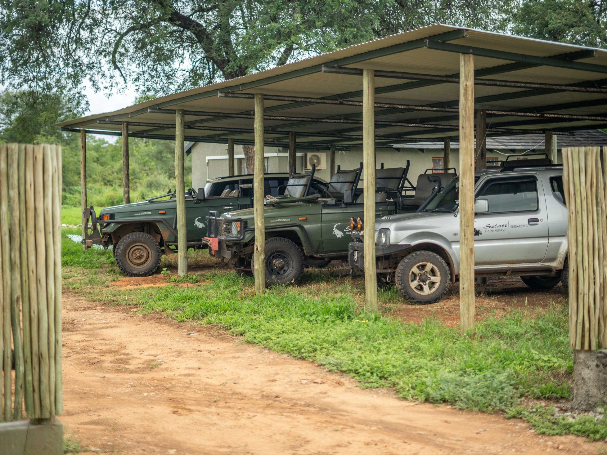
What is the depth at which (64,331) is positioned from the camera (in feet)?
29.8

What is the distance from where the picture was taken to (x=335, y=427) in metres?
5.01

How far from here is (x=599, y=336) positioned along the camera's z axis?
5.13m

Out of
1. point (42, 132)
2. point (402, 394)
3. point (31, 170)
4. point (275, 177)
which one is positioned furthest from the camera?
point (42, 132)

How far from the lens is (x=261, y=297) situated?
34.0 ft

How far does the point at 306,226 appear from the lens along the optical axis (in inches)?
461

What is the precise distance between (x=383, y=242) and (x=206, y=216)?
5100mm

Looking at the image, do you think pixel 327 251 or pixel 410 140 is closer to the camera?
pixel 327 251

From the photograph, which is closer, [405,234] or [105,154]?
[405,234]

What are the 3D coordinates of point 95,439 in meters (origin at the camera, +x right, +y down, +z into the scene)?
(-1.44, 1.48, 4.62)

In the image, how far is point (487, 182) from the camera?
980 centimetres

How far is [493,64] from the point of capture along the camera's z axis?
8.74 m

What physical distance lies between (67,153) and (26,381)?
55225mm

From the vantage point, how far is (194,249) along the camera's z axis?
16202mm

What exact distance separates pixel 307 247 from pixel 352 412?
6.42 metres

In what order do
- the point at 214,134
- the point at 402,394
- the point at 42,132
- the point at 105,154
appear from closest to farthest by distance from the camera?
the point at 402,394 → the point at 214,134 → the point at 42,132 → the point at 105,154

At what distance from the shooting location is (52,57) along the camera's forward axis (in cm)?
2217

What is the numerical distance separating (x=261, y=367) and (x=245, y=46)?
14176mm

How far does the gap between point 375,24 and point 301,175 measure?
9.13 metres

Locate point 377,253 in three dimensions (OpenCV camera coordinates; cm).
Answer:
(108, 39, 974)

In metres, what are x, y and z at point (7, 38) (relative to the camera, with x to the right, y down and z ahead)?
(-9.49, -6.06, 21.36)

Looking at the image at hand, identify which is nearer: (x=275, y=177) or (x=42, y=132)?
(x=275, y=177)

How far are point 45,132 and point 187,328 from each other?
27.4 metres
